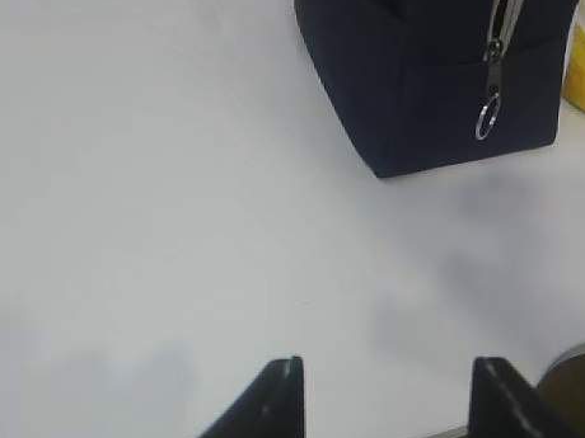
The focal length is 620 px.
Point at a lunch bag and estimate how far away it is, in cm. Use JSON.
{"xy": [436, 50], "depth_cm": 36.1}
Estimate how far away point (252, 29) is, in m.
0.532
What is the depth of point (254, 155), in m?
0.443
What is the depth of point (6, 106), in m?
0.458
